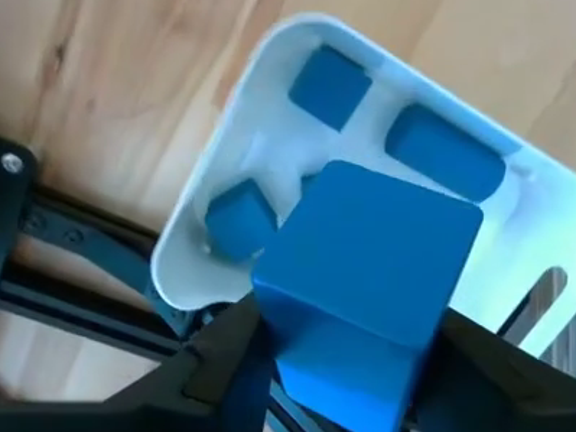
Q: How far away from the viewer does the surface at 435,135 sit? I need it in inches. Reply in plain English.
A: In camera coordinates, the surface at 435,135 has a depth of 9.5 inches.
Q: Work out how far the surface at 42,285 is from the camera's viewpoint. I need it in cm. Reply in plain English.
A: Along the camera's viewing axis, the surface at 42,285 is 28.1 centimeters out.
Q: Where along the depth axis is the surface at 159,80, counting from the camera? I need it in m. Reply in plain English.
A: The depth of the surface at 159,80 is 0.256 meters.
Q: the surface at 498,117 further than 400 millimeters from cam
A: Nope
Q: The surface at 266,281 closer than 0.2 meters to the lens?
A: Yep
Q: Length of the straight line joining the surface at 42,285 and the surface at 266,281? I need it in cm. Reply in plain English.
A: Straight-line distance, the surface at 42,285 to the surface at 266,281: 25.1 centimeters.
